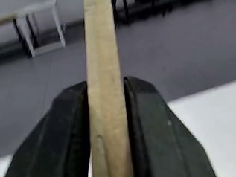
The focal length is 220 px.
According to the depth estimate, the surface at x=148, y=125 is 6.6 cm from the camera.
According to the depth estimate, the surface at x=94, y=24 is 9.7 cm from the camera.
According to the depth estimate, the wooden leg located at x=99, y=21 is 9.7 cm from the camera.
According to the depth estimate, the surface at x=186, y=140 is 6.4 cm from the camera.
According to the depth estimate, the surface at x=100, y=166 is 7.0 cm from the camera.
